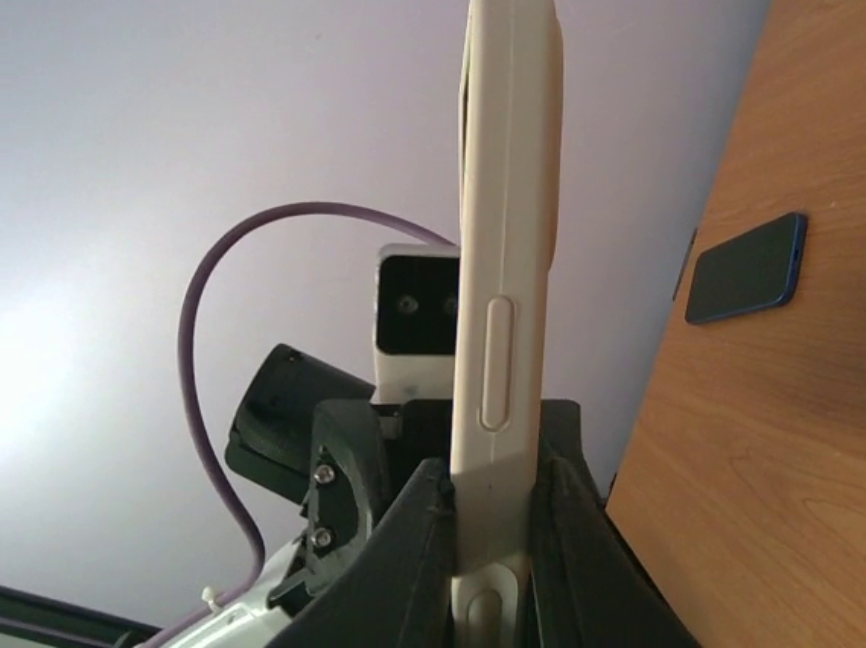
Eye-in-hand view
**Where, left or right, would the phone located at x=749, y=274 be in a top-bottom flipped copy of the picture?**
Right.

**With the camera turning leftward, would whatever is at the centre of the current view leave the shot later or earlier than the phone located at x=749, y=274?**
Later.

